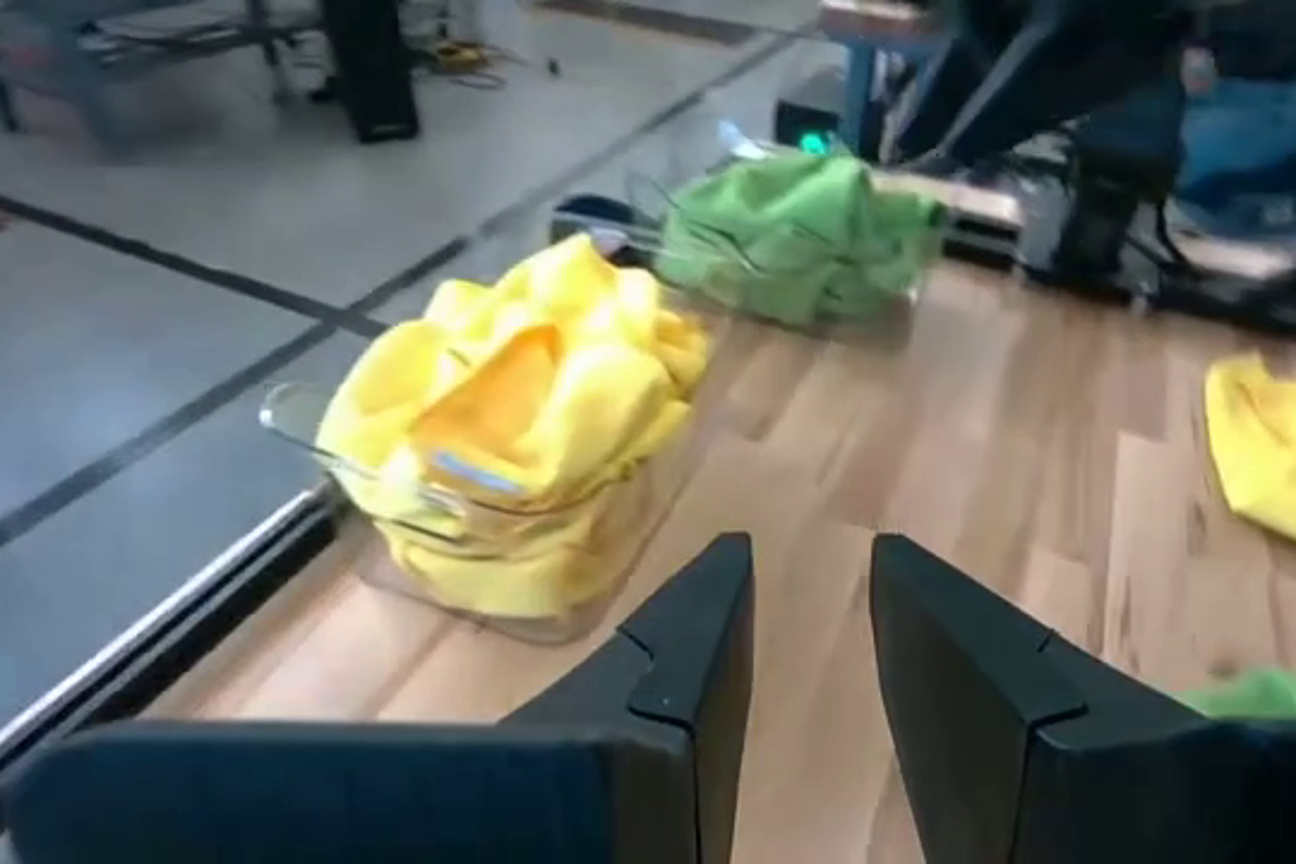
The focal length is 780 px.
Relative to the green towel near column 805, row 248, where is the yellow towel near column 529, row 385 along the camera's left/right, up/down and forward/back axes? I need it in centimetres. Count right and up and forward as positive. -14.7, -11.9, -22.2
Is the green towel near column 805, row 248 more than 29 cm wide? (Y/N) N
